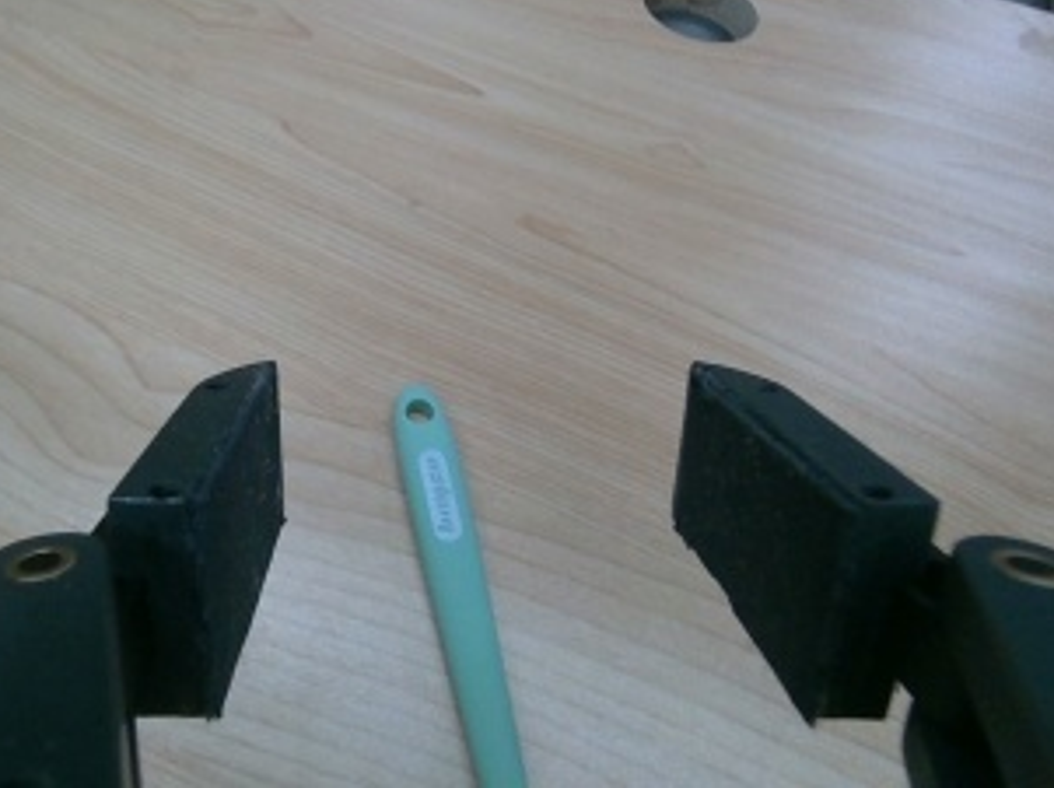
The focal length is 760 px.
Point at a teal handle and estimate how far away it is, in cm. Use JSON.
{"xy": [449, 548], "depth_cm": 18.0}
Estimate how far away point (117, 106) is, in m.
0.263
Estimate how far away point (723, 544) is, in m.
0.092
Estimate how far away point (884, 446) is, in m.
0.214
